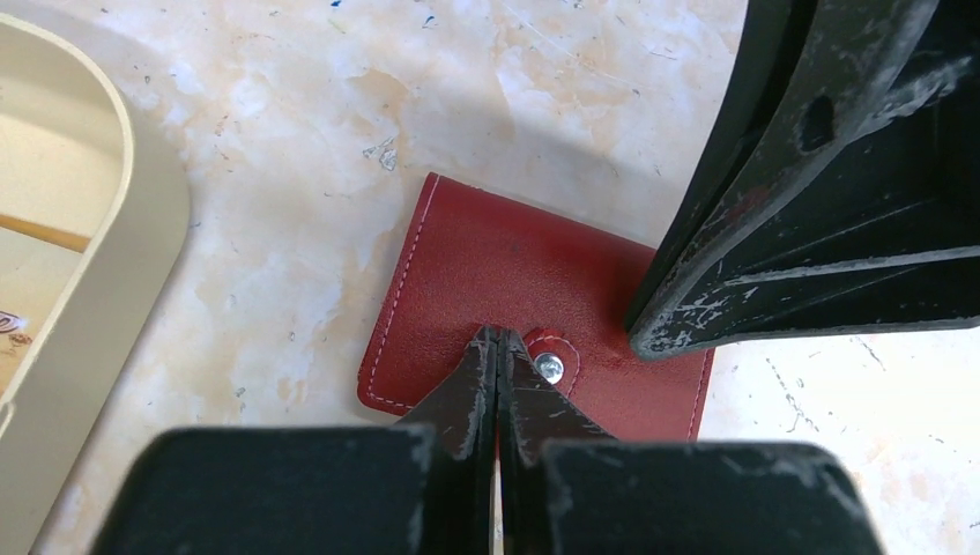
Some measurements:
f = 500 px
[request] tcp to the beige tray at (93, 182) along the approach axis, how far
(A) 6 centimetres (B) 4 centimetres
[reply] B
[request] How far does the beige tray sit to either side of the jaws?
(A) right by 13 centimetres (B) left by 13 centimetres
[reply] B
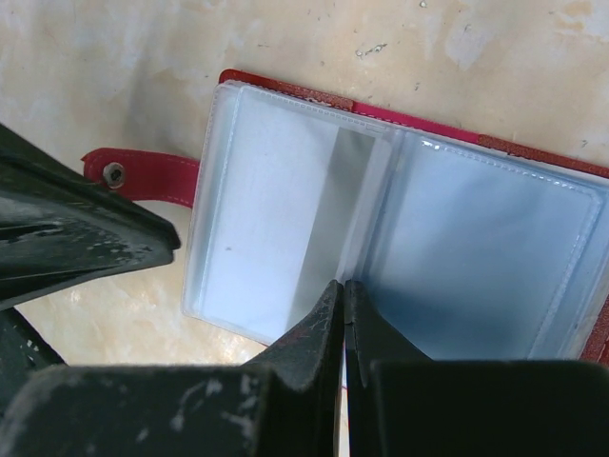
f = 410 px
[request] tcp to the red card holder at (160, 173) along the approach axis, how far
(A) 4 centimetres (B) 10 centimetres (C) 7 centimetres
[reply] A
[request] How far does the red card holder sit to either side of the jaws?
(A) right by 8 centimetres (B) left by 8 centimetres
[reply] B
